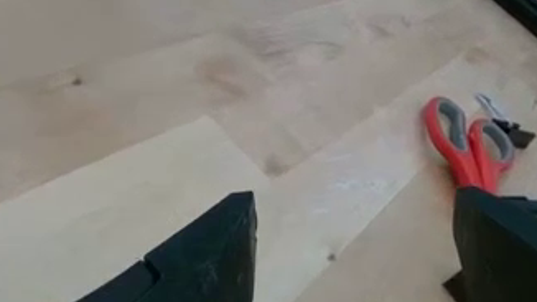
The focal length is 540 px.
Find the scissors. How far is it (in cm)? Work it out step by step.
Position in the image: (475, 149)
Opposite edges: (426, 128), (507, 169)
Size in the image = sqrt((507 - 426)^2 + (169 - 128)^2) = 91 px
Physical size ≈ 6.3 cm
Distance from the camera = focal length * physical size / size in the image = 540 * 6.3 / 91 = 37.4 cm
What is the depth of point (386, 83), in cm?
37.7
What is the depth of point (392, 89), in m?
0.375
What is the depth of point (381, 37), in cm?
42.7
